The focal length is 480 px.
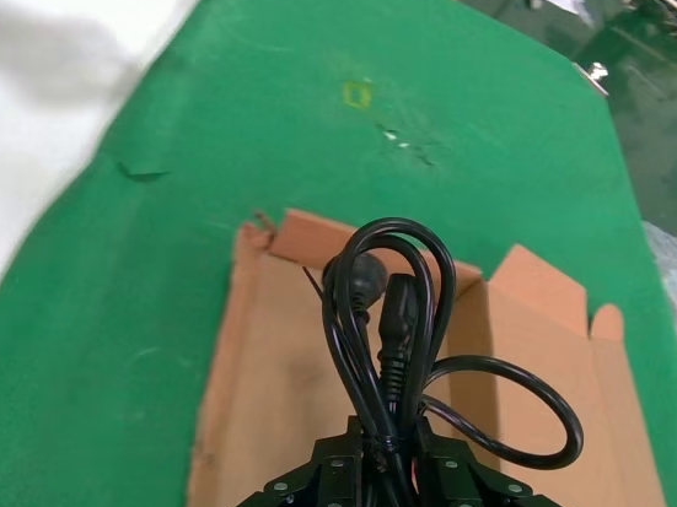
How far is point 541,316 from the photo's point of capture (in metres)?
0.441

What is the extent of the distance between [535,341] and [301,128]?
29.8cm

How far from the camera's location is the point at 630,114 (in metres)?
2.750

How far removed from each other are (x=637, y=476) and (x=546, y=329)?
0.159 meters

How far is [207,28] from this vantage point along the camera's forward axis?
18.24 inches

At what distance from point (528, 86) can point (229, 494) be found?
2.177 feet

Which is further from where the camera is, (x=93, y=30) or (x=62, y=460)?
(x=93, y=30)

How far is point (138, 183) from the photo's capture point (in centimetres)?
36.9

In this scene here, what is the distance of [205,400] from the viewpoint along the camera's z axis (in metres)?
0.321

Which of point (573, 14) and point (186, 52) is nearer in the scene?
point (186, 52)

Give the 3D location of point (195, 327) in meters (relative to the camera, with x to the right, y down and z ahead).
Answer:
(-0.101, 0.053, 0.345)

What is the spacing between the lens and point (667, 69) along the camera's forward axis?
330.9 centimetres

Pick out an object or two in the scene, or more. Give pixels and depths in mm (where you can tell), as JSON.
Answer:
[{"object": "brown box floor", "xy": [256, 417], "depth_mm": 329}, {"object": "cord", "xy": [383, 332]}]

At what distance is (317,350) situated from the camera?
37.2 cm

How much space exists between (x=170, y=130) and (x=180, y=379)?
0.640 ft

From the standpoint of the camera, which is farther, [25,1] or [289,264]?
[25,1]

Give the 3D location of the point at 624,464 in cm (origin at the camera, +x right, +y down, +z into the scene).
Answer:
(26.5, 19.6, 42.9)

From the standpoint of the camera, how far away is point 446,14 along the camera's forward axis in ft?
2.313
